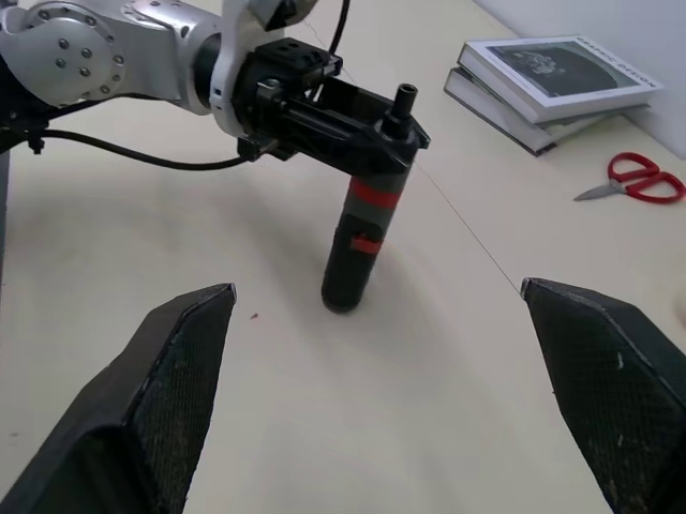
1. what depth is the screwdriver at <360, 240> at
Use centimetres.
The camera is 26.7 cm from the screwdriver at <360, 240>.
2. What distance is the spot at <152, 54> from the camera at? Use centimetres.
24.5 cm.
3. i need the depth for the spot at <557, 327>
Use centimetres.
It's 8.7 cm away.
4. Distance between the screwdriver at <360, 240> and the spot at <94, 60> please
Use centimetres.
Roughly 18.6 cm.
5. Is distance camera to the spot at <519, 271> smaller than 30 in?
yes
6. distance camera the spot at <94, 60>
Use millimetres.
The depth is 238 mm.
